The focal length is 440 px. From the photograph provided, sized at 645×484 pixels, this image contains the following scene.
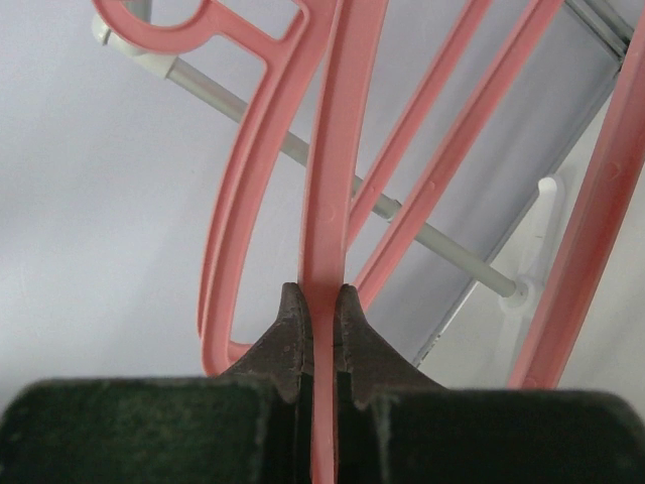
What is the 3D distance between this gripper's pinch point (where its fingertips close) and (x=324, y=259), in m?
0.028

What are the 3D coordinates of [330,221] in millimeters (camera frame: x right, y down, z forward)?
(2, -6, 121)

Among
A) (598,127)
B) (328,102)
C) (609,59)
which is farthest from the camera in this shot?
(609,59)

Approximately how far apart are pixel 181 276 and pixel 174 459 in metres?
0.666

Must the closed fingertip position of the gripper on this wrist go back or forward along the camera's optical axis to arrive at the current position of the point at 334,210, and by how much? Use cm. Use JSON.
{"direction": "back", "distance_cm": 2.9}

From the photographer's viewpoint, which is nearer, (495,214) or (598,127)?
(598,127)

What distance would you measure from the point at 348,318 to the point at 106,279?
0.625 metres

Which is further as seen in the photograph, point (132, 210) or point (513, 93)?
point (513, 93)

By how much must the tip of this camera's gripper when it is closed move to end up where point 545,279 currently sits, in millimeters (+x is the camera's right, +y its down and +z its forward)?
(295, 33, 419)

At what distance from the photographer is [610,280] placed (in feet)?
1.599

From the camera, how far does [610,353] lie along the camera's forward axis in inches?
17.72

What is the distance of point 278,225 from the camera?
2.201 feet

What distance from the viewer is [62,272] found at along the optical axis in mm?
626

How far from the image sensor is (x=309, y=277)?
12.5 cm

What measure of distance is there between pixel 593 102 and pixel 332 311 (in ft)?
2.341

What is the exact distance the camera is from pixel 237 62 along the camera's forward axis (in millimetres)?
577

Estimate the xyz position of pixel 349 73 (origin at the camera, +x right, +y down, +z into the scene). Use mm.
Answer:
(7, -45, 114)

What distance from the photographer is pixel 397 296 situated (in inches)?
29.78

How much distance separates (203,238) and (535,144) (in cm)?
55.6

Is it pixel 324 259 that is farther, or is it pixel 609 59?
pixel 609 59

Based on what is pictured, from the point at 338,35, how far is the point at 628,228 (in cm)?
52.4

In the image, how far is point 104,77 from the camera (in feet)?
1.810

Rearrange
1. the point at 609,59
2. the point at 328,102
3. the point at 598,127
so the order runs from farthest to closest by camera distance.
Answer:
the point at 609,59 > the point at 598,127 > the point at 328,102

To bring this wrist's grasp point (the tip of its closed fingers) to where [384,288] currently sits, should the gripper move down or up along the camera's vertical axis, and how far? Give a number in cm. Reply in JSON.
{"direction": "down", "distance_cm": 6.3}

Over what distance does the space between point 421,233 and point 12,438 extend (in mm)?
477

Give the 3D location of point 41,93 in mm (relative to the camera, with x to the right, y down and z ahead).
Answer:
(-351, -186, 545)

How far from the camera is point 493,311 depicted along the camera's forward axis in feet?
2.003
